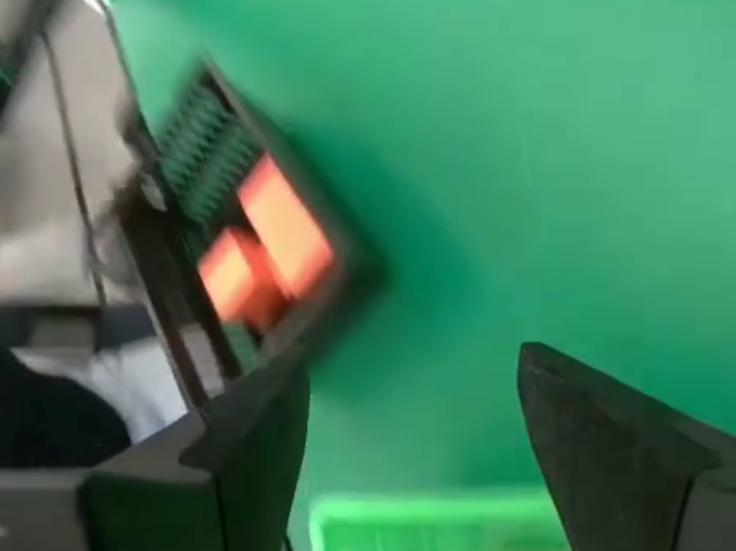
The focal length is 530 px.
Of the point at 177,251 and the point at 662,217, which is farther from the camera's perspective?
the point at 177,251

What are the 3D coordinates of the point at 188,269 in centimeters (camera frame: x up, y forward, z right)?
(0.4, 29.7, -10.3)

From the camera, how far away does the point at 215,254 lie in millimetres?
266

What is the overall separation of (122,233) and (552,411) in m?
0.27

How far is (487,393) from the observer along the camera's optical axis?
0.20m

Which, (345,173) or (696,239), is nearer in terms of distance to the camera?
(696,239)

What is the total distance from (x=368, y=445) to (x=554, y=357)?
0.16m

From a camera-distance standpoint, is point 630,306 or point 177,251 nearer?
point 630,306

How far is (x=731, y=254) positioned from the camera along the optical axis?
15.7cm

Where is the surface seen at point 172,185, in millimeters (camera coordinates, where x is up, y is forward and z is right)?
(53, 302, -114)

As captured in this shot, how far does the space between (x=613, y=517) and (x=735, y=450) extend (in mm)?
19

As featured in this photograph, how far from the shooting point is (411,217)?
236 mm

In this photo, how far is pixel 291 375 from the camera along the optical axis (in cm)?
8.8

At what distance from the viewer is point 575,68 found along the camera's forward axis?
193mm

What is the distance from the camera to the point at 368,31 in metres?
0.26

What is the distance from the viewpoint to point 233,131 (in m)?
0.29

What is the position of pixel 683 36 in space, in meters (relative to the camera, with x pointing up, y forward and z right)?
(0.079, 0.171, 0.104)

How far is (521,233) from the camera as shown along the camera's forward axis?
0.20 m

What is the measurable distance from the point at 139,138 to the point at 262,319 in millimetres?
233

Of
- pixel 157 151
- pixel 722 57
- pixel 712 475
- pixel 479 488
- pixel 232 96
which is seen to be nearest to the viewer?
pixel 712 475

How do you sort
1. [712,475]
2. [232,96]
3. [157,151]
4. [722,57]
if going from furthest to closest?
[157,151] > [232,96] > [722,57] > [712,475]

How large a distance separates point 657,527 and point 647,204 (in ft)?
0.45

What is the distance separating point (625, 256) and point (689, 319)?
0.092 feet
